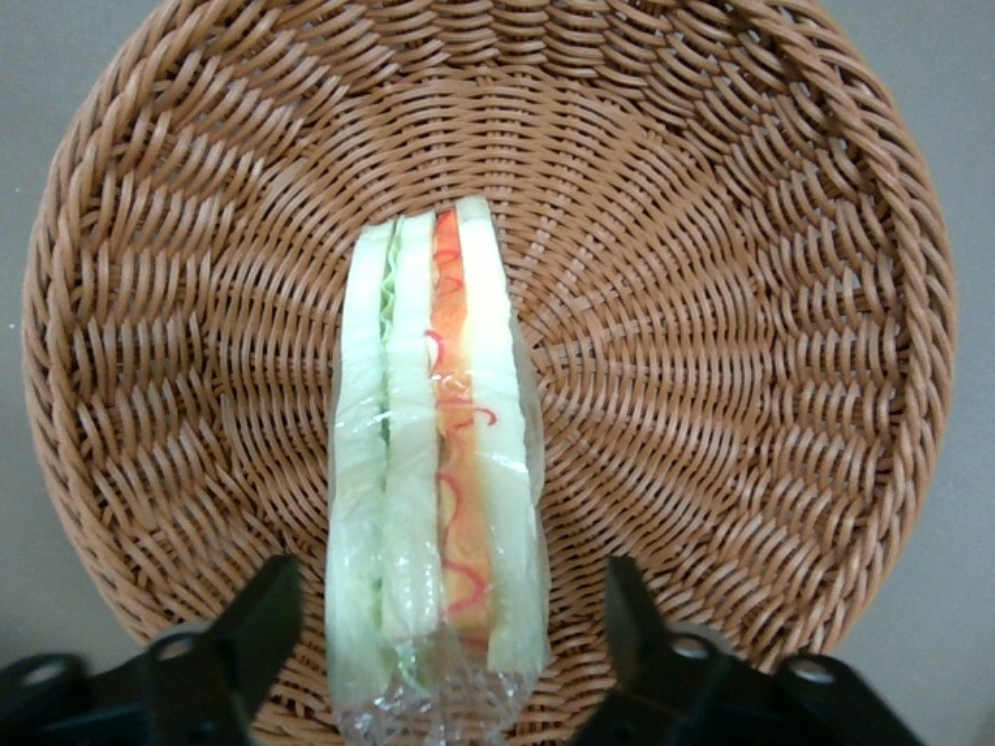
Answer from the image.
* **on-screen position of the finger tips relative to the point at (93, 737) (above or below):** above
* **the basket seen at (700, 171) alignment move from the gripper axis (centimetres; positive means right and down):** +9, -12
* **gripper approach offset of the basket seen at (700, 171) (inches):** 3
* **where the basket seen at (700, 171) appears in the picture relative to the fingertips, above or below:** above
